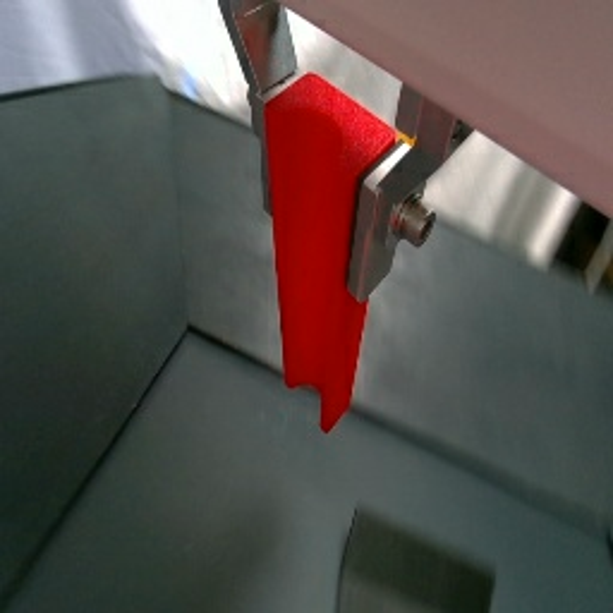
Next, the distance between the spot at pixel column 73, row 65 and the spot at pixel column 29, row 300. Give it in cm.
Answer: 40.8 cm
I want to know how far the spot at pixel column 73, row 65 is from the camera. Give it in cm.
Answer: 54.9 cm
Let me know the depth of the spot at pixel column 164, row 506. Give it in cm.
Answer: 29.6 cm
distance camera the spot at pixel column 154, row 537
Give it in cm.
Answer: 27.9 cm
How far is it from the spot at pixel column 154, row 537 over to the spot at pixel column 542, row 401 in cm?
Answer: 42.4 cm
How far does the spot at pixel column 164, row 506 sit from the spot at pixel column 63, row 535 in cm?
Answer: 6.8 cm
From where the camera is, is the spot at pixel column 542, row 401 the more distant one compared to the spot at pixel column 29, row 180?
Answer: Yes
